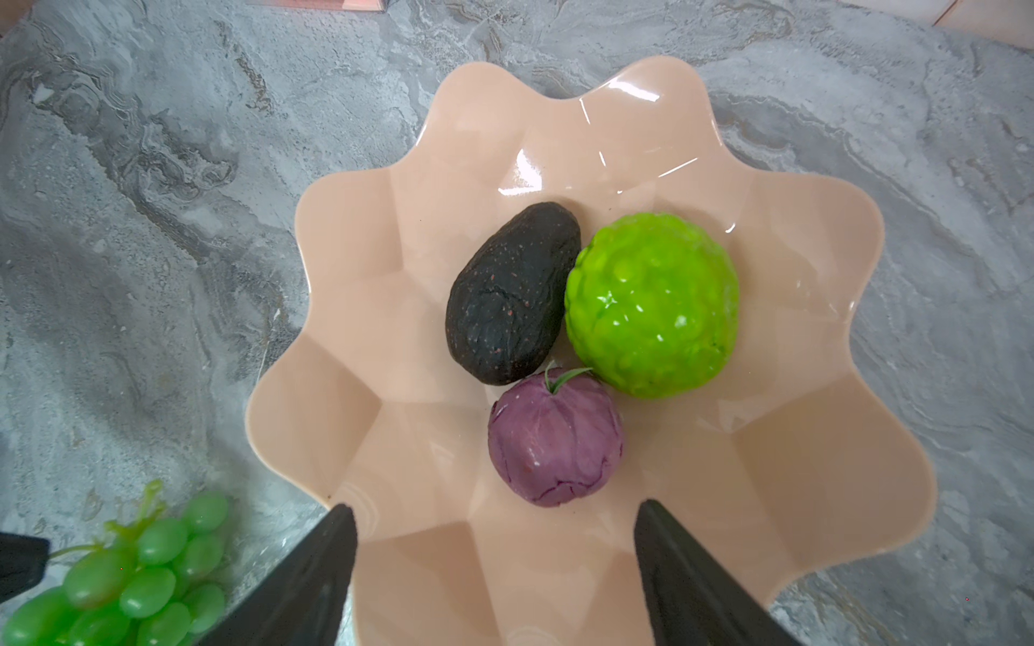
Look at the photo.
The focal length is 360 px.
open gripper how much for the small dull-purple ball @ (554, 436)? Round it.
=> I'd say 6cm.
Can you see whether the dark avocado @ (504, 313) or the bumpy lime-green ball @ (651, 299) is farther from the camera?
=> The dark avocado is more distant.
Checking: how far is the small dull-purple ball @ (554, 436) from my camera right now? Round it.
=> Roughly 14cm.
